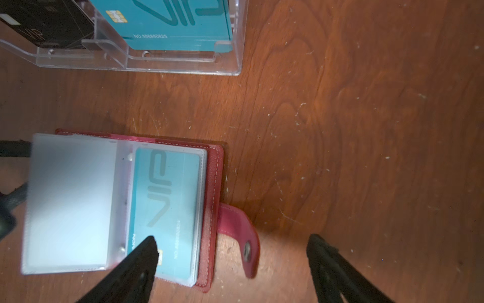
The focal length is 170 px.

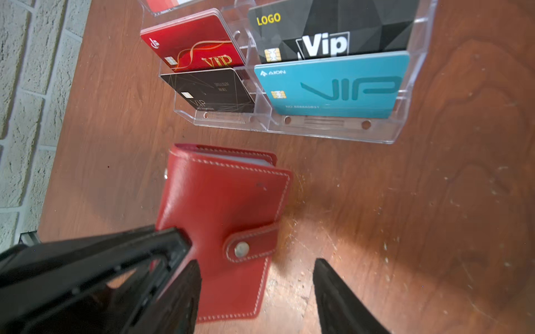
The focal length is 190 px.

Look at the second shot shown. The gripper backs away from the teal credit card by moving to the left.
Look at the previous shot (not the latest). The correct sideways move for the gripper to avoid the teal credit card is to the right.
